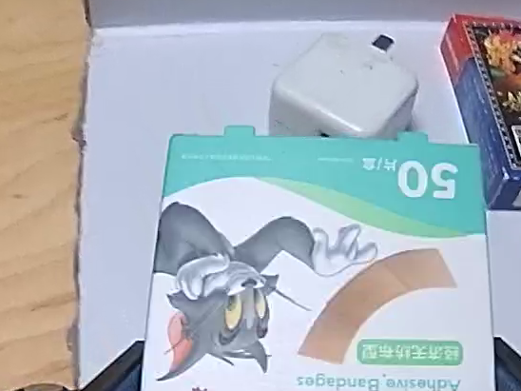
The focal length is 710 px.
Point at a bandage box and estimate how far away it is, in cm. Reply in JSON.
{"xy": [318, 373], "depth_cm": 12.9}
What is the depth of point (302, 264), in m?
0.139
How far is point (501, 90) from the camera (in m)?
0.259
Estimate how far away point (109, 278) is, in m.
0.213
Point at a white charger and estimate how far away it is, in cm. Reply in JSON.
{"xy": [345, 86], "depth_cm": 23.7}
